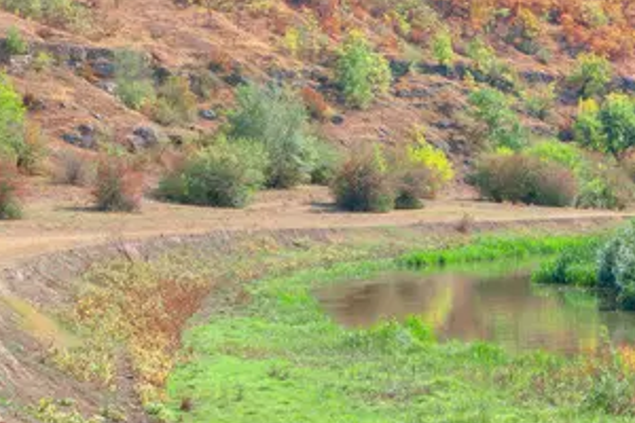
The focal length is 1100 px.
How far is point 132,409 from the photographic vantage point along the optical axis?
14419mm

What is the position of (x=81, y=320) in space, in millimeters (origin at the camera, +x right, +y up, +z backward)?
(-4237, -1958, -19746)

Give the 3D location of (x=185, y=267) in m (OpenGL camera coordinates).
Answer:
(-3.57, -1.51, -29.66)

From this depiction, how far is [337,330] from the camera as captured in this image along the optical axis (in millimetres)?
21450

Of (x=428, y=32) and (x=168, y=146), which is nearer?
(x=168, y=146)

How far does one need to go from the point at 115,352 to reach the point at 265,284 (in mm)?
12405

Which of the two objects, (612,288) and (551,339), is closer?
(551,339)

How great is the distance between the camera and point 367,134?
5803 centimetres

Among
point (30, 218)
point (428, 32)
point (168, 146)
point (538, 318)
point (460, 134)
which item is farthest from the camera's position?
point (428, 32)

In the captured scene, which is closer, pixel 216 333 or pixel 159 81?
pixel 216 333

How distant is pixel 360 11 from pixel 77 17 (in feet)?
82.1

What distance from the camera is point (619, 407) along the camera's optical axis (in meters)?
14.0

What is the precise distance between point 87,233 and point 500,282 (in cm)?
1246

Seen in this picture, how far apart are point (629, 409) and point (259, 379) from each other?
17.7 feet

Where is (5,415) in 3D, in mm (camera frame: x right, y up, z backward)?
(-3230, -2113, -11366)

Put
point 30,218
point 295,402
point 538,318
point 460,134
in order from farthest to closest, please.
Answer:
point 460,134, point 30,218, point 538,318, point 295,402

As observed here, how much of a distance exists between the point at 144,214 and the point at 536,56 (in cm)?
4904

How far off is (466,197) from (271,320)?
33.0 meters

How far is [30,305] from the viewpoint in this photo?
19346 mm

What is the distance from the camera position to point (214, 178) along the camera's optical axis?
4125cm

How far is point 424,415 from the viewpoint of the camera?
13.8m

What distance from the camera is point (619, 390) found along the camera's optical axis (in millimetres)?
14294

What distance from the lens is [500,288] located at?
105 ft
